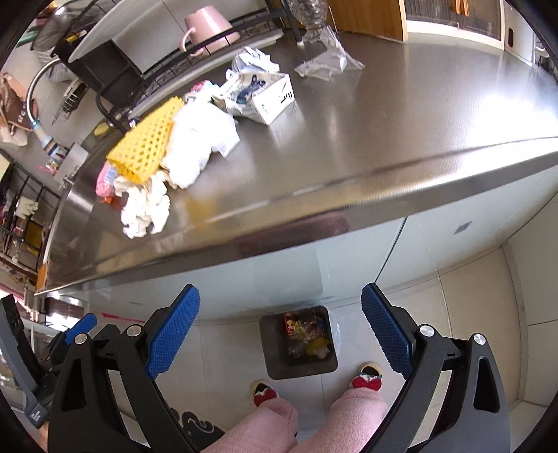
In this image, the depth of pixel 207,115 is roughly 15.3 cm.
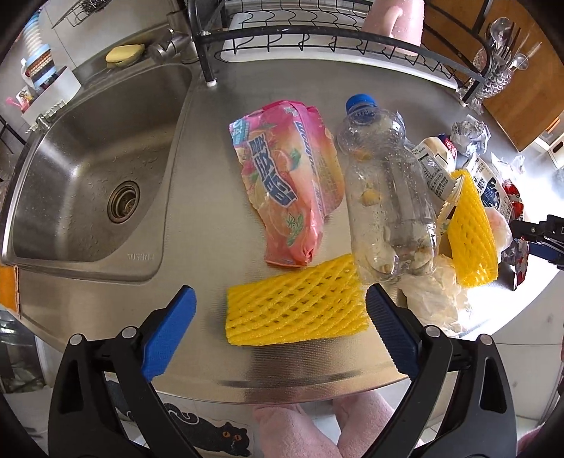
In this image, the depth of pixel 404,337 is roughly 7.0 cm.
